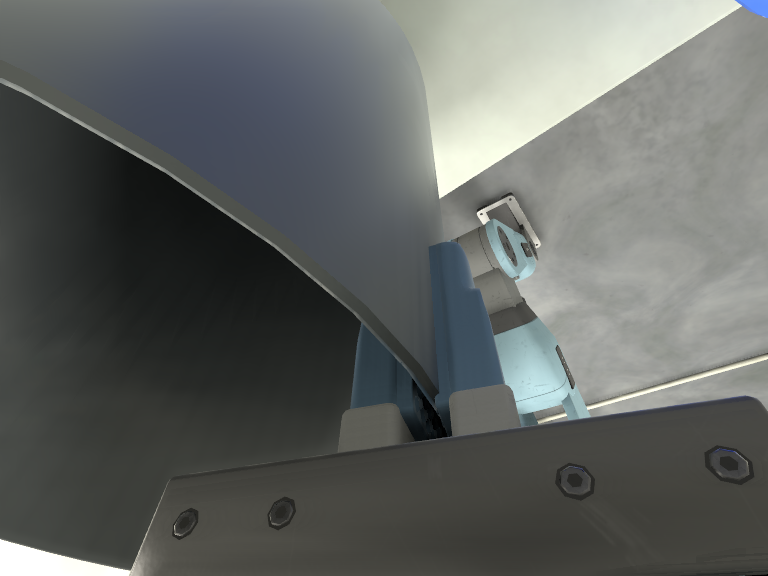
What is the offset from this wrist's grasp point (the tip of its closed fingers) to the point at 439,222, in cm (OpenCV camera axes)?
(0.6, -2.7, 2.7)

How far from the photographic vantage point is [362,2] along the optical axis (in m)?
0.226

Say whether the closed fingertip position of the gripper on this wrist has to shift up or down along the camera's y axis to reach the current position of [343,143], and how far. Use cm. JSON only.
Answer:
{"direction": "up", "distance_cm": 3.5}

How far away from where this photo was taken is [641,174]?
1216mm

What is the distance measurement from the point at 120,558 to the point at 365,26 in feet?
0.950

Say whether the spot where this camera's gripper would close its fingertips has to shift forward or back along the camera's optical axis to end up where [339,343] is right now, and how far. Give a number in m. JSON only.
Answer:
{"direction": "forward", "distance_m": 0.164}

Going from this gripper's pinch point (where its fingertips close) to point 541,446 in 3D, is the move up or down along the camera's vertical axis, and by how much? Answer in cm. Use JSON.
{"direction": "down", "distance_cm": 2.0}

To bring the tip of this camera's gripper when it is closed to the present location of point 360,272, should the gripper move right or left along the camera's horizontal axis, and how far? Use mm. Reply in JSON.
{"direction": "left", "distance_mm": 19}

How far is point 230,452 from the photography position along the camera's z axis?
258 mm

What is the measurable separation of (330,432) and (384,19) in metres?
0.242

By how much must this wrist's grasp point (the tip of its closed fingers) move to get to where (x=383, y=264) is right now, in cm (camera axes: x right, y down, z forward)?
(-1.5, -0.7, -5.0)

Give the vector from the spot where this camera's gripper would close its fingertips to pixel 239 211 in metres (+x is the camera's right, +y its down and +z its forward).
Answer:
(-0.035, -0.013, -0.073)

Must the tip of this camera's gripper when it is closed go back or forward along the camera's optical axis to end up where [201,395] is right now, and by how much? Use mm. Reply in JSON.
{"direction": "forward", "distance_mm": 151}

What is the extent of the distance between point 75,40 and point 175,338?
0.888ft

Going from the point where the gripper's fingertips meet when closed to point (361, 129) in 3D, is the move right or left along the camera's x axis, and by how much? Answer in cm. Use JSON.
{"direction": "left", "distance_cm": 2.1}

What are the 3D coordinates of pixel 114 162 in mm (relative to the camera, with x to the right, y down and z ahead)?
(-188, -88, 294)

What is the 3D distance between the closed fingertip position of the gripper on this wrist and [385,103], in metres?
0.069

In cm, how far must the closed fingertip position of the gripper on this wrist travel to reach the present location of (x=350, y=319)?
17.9

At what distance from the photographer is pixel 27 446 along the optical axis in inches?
8.79

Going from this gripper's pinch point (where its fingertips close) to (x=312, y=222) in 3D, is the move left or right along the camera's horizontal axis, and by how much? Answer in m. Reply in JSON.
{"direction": "left", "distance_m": 0.027}
